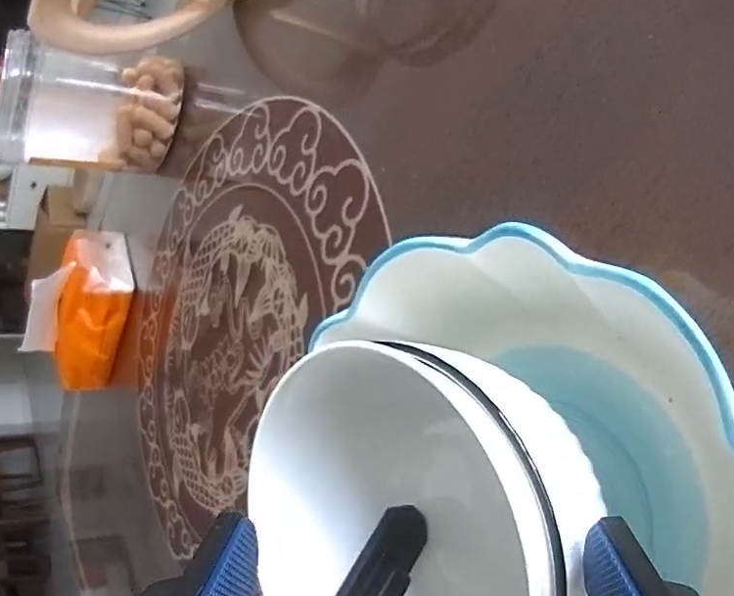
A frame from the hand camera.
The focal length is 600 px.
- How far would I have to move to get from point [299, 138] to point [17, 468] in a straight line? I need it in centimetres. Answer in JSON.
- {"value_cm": 468.2}
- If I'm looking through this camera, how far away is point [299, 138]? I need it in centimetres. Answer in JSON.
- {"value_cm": 33.2}
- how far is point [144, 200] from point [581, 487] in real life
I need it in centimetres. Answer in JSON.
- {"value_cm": 50.7}
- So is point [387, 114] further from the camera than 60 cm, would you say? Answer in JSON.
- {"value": false}
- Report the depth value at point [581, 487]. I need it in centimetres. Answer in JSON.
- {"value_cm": 12.3}
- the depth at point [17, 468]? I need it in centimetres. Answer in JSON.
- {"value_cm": 394.5}
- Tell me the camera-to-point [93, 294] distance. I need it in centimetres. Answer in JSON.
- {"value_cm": 52.6}
